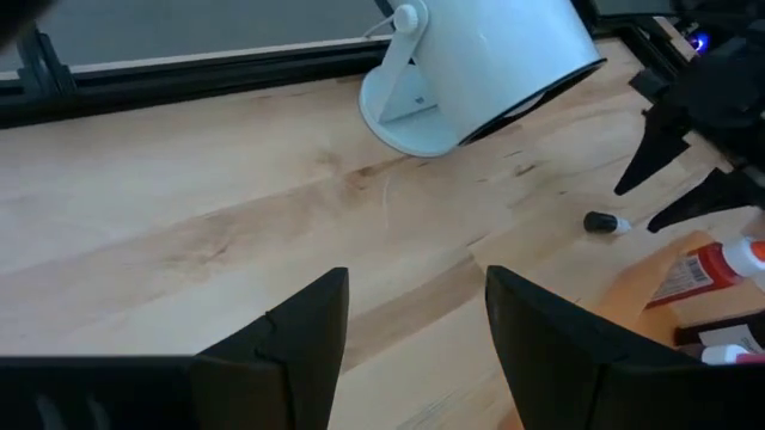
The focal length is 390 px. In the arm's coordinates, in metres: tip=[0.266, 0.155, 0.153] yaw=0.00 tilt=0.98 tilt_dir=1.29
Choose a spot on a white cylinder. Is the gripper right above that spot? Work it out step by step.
White cylinder: at (503, 48)
Where the gripper would land: (305, 382)
Gap right in the picture ≈ 0.067 m
Gap up in the picture ≈ 0.163 m
Picture right, in the arm's axes = (cos(yaw), sin(yaw)) = (cos(0.00), sin(0.00)) = (1.000, 0.000)
Picture up, in the arm's axes = (-sin(yaw), cos(yaw)) = (0.000, 1.000)
Move = gap right × picture right + gap up × picture up = 0.067 × (1.000, 0.000) + 0.163 × (0.000, 1.000) = (0.067, 0.163) m
Target = tip + move = (0.266, 0.155) + (0.067, 0.163) = (0.333, 0.318) m
Length of the move = √(0.067² + 0.163²) = 0.176 m
Lined up (within 0.02 m)? 0.176 ≥ 0.02, so no
